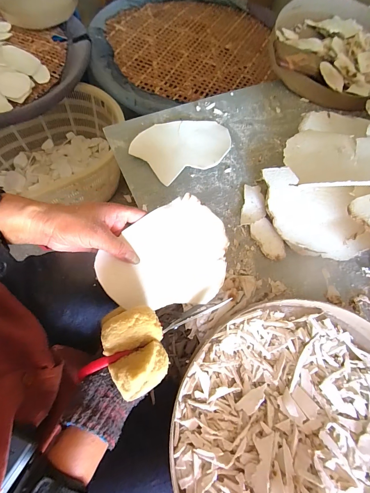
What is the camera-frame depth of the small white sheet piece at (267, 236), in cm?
41.1
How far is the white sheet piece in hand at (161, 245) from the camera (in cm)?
32.1
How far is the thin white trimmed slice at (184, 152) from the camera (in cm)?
47.2
